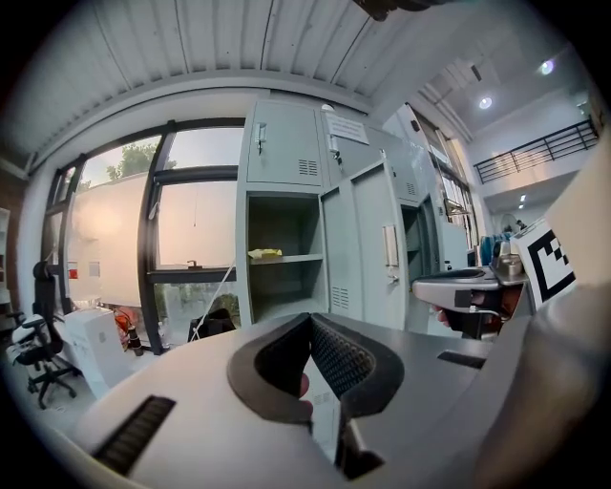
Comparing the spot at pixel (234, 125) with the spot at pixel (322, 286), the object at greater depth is the spot at pixel (234, 125).
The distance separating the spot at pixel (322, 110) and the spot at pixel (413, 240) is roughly 84.6 centimetres.
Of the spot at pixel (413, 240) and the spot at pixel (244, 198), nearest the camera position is the spot at pixel (244, 198).
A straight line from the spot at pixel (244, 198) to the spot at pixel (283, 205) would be 20.5 centimetres long.
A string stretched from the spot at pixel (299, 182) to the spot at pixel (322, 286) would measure 38.2 centimetres.
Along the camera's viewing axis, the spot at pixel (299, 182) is 46.3 centimetres out.
